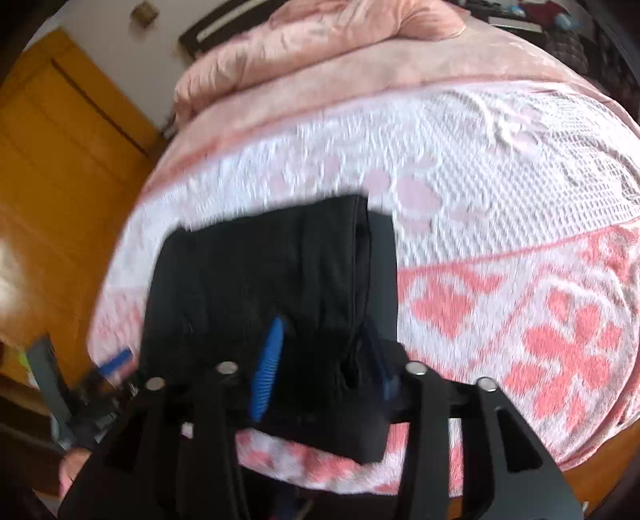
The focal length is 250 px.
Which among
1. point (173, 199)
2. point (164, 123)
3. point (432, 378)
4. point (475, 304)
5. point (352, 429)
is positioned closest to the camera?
point (432, 378)

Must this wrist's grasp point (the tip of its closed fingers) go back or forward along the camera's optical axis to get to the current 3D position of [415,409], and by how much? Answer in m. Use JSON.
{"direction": "back", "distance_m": 0.070}

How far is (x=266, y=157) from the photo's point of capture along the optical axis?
1.437 feet

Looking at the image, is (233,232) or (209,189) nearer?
(233,232)

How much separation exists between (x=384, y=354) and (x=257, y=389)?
0.04m

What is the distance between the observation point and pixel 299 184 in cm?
36.1

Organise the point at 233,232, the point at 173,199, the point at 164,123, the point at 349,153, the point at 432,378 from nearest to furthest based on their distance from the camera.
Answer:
the point at 432,378, the point at 233,232, the point at 349,153, the point at 173,199, the point at 164,123

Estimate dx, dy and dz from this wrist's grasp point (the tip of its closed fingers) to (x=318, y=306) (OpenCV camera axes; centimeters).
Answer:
(-0.3, -0.7, 3.7)

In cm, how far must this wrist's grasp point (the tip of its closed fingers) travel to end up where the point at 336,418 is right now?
6.6

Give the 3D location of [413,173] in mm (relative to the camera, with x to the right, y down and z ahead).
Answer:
(117, -113, 284)

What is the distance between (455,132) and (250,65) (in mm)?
815

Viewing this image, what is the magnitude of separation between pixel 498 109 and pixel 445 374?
0.40 m

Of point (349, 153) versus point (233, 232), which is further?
point (349, 153)

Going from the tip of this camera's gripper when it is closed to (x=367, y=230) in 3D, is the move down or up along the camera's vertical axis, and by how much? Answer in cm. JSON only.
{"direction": "up", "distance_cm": 6.2}

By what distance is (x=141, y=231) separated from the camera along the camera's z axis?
0.59m

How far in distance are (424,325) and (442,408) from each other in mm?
164

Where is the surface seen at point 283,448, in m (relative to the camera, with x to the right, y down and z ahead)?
(-0.036, 0.180, 0.190)

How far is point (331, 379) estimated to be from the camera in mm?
145

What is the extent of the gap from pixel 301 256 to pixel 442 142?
0.27m

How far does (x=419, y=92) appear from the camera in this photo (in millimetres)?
357

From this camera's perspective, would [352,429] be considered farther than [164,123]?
No

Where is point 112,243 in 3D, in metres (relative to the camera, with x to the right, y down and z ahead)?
(-1.667, -0.155, 1.458)

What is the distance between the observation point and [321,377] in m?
0.15

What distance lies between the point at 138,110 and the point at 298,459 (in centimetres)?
289.5

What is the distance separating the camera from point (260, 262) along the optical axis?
0.20m

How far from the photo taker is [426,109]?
0.33m

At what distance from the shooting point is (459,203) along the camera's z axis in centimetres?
24.0
